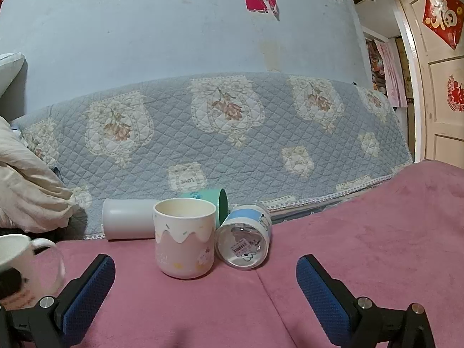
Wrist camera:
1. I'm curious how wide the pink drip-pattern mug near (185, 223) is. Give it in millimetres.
A grasp on the pink drip-pattern mug near (185, 223) requires a jaw opening of about 74 mm.
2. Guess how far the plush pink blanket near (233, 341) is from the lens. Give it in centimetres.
The estimated depth of the plush pink blanket near (233, 341) from the camera is 16.9 cm.
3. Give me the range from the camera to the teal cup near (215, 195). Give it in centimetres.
The camera is separated from the teal cup near (215, 195) by 37.6 cm.
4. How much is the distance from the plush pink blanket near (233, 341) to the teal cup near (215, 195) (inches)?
The Euclidean distance from the plush pink blanket near (233, 341) to the teal cup near (215, 195) measures 9.7 in.
